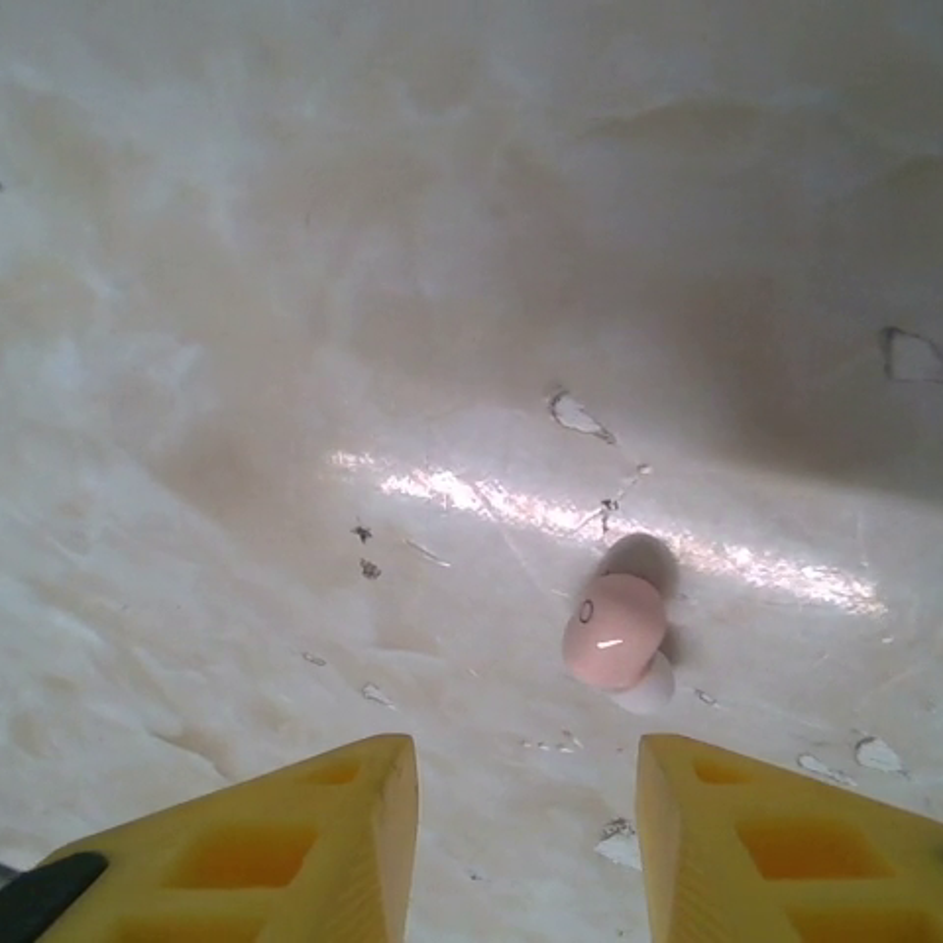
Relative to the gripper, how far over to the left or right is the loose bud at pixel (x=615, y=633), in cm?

Right 1.5 centimetres

